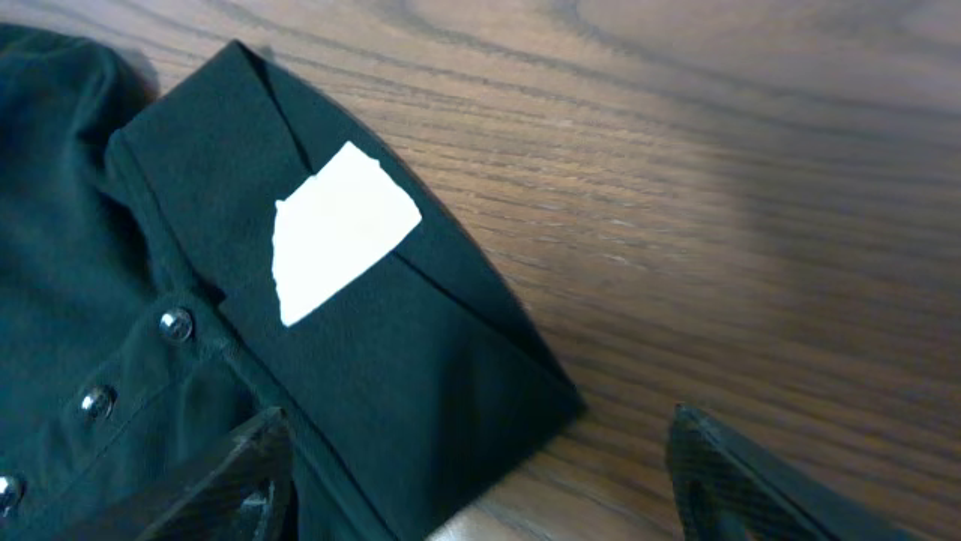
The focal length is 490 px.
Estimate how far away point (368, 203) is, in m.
0.171
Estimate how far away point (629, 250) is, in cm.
15.7
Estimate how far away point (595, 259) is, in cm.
15.9
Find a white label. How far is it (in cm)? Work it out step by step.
Location: (349, 215)
Endpoints: (273, 276), (390, 179)
Size in pixels = √((390 − 273)² + (276 − 179)²) = 152 px
Physical size ≈ 5.2 cm
Depth = focal length × physical size / size in pixels = 490 × 5.2 / 152 = 16.8 cm
